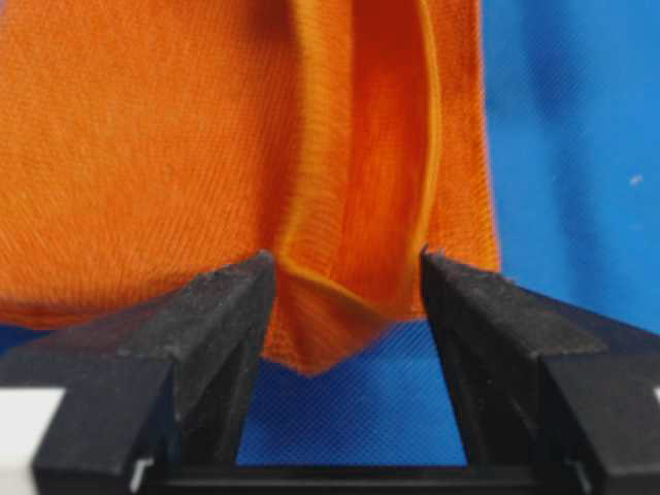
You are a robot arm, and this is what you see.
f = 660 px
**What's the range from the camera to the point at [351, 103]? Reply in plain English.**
19.6 centimeters or so.

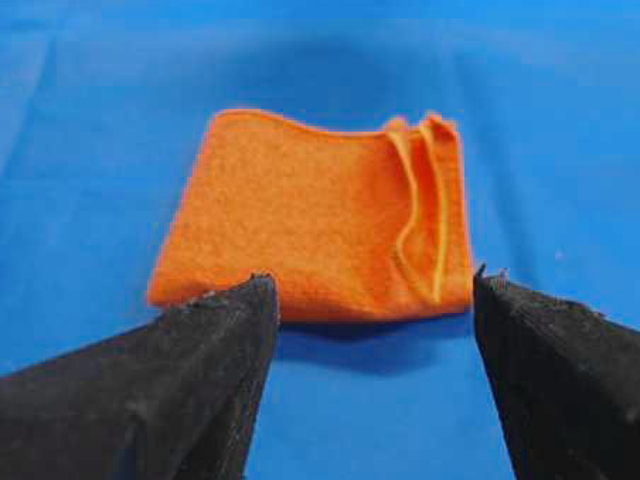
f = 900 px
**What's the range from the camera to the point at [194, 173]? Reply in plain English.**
47.8 centimeters or so.

